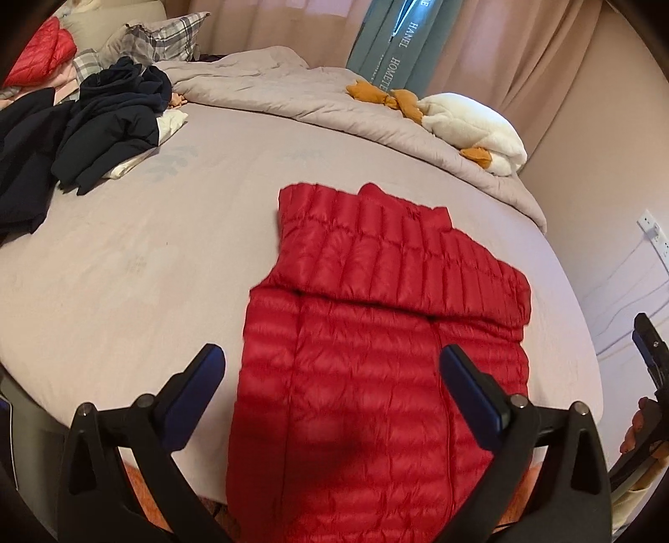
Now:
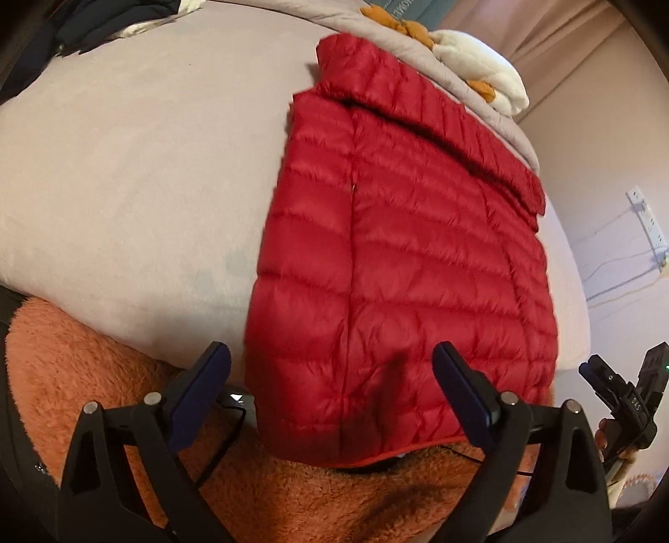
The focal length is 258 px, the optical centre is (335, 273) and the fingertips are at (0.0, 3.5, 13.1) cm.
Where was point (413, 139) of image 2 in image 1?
[363, 314]
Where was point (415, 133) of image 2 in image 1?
[365, 305]
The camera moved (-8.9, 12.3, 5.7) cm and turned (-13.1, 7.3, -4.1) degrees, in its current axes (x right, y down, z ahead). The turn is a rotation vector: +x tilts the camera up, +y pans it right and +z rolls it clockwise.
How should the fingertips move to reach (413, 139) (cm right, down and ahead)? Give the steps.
Same point in image 1: (363, 314)
Lens distortion: too large to triangulate
Depth: about 23.2 cm
Right of the camera: about 8.1 cm
Down from the camera: about -13.9 cm
From the fingertips = (right, down, depth) - fingertips = (8.1, -13.9, 23.2) - (0.0, 3.5, 13.1) = (8.1, -17.4, 10.1) cm
Would the fingertips close on that exact spot? no
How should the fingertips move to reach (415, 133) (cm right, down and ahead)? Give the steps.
Same point in image 1: (365, 305)
Lens distortion: too large to triangulate
Depth: about 23.9 cm
Right of the camera: about 8.7 cm
Down from the camera: about -15.1 cm
From the fingertips = (right, down, depth) - fingertips = (8.7, -15.1, 23.9) - (0.0, 3.5, 13.1) = (8.7, -18.6, 10.8) cm
Would the fingertips close on that exact spot? no
